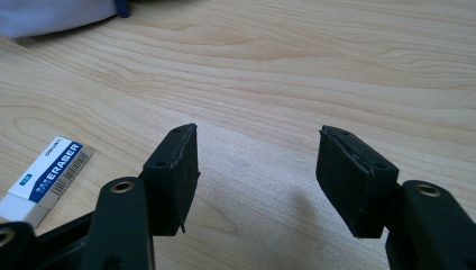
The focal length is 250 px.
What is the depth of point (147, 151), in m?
0.13
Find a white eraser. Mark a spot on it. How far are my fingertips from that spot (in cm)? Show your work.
Where the fingertips would meet: pixel (256, 149), depth ≈ 11.2 cm
White eraser: pixel (37, 190), depth ≈ 11.2 cm
Ahead = object depth - fingertip depth = 11.2 - 11.2 = 0.0 cm
Right of the fingertips ≈ -10.2 cm
Down from the fingertips ≈ 1.9 cm
Distance = √(ahead² + right² + down²) = √(0.0² + (-10.2)² + 1.9²) = 10.4 cm
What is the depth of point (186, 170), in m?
0.08
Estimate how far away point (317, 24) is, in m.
0.19
